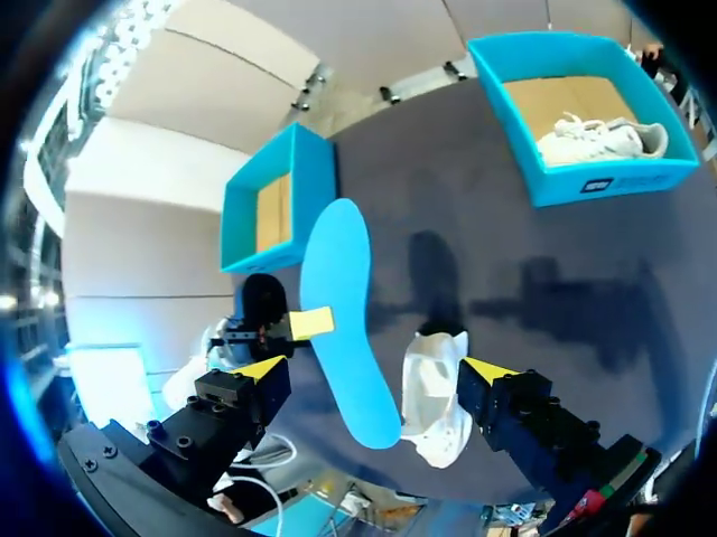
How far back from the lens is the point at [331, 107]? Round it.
164 centimetres
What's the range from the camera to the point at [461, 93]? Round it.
38 centimetres
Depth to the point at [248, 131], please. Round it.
164 centimetres
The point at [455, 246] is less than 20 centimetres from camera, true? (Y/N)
N
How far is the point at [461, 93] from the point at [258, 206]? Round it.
71 centimetres
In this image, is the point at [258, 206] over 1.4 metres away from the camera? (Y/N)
N
